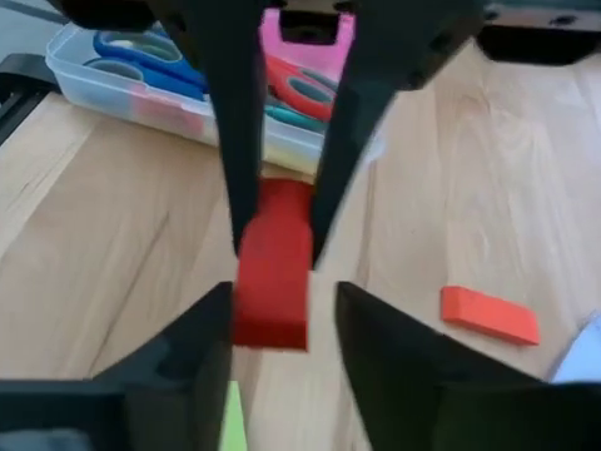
Question: So is the orange block left of the fingers, or right of them?
Answer: right

Question: How much more must the gripper move forward for its fingers to be level with the orange block? Don't use digits.
Answer: nine centimetres

Question: For the gripper to line up with the orange block, what vertical move in the tool frame is needed? Don't use digits.
Answer: six centimetres down

